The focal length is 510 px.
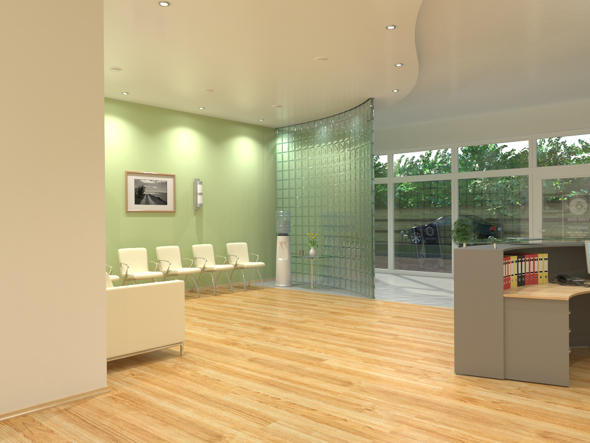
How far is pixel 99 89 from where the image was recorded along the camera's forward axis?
13.0 feet

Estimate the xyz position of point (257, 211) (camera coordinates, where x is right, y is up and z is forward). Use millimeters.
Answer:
(-804, 215, 10890)

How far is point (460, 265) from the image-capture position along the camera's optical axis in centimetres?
436

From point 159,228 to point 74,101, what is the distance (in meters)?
5.44

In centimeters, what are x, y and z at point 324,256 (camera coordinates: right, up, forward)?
(58, -68, 995)

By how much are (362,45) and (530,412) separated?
422 cm

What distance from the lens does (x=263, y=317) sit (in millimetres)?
6993

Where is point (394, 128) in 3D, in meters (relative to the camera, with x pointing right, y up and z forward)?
(2.38, 2.21, 12.18)

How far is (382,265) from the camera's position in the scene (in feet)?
41.3

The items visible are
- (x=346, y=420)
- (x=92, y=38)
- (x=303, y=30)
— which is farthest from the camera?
(x=303, y=30)

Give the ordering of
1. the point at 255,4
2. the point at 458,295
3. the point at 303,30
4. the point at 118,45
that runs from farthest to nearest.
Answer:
the point at 118,45, the point at 303,30, the point at 255,4, the point at 458,295

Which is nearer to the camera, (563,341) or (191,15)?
(563,341)

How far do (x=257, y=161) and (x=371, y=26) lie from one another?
5834 mm

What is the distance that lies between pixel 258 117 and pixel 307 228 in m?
2.46

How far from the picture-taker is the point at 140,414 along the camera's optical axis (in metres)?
3.53

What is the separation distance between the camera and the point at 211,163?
9.97 metres

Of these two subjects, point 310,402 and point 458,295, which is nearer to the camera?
point 310,402

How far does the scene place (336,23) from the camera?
526cm

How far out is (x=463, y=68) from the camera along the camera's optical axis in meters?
7.41

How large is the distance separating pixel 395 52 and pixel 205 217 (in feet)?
16.8

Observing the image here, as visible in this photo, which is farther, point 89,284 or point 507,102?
point 507,102

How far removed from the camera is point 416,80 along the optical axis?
8.01 metres

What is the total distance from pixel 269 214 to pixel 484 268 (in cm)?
725
